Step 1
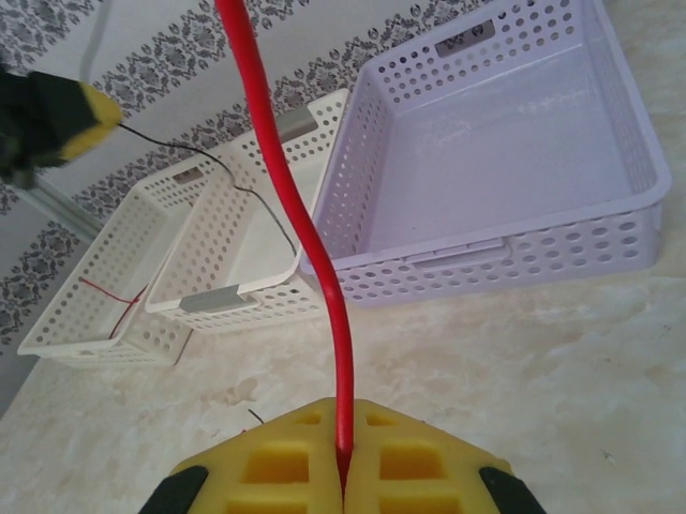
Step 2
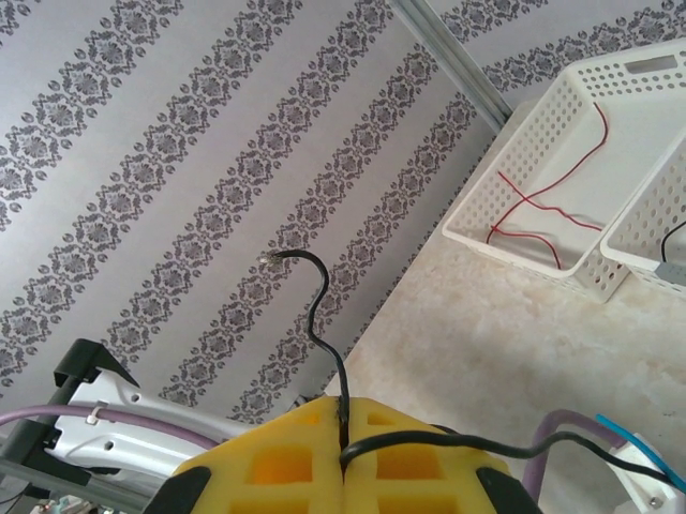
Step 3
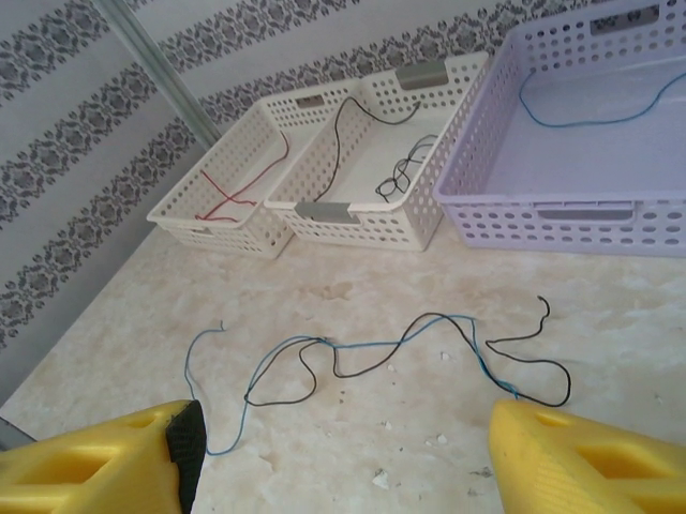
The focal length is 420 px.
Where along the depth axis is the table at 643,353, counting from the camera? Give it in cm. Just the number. 30.4
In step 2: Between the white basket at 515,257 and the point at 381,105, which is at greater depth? point at 381,105
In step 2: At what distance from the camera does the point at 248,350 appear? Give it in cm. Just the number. 79.4
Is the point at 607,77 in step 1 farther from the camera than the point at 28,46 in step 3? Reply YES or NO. NO.
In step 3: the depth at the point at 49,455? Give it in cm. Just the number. 6.9
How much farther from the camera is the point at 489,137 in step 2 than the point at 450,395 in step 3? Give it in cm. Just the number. 57.6
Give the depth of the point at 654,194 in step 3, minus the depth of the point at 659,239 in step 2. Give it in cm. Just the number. -15.1
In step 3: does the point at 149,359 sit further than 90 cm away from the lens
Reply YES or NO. NO.
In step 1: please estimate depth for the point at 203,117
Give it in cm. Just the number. 67.6
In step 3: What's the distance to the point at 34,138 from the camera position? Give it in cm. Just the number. 72.8
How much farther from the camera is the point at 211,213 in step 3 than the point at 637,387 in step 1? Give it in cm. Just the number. 51.3
